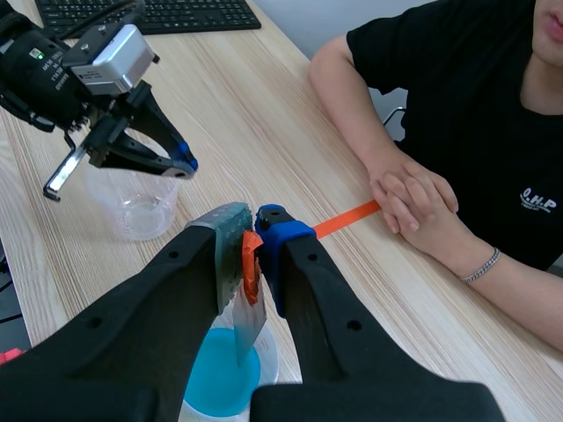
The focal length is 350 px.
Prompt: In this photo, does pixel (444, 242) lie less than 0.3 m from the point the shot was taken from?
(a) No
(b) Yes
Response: (a) No

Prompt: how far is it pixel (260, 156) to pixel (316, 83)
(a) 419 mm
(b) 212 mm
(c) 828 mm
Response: (b) 212 mm

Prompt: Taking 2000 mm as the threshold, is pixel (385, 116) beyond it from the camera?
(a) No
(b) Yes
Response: (a) No

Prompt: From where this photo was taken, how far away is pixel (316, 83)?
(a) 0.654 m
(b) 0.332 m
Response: (a) 0.654 m

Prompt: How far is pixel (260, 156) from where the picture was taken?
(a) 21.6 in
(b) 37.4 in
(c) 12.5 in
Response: (a) 21.6 in

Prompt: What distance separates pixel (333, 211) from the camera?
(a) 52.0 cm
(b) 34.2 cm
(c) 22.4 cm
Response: (a) 52.0 cm

